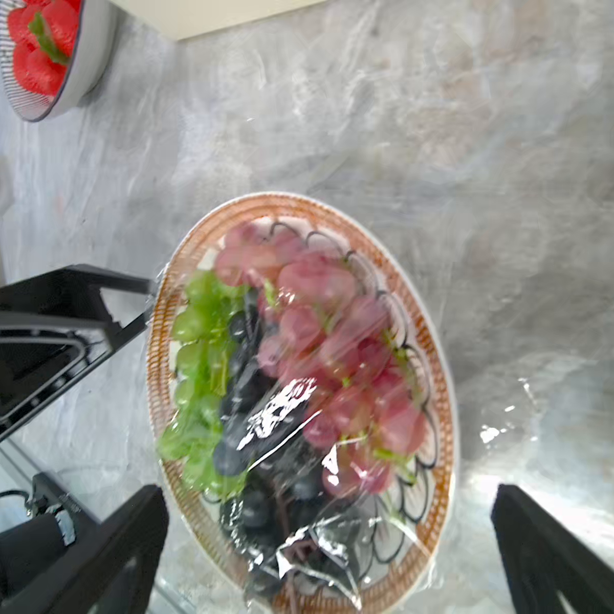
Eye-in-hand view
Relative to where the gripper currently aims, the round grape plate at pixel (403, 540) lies 1.1 inches to the right and 2.5 inches down.
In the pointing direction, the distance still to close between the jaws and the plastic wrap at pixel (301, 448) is 2.0 inches.
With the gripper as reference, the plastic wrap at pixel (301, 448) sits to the left.
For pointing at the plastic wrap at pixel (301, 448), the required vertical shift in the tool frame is down.
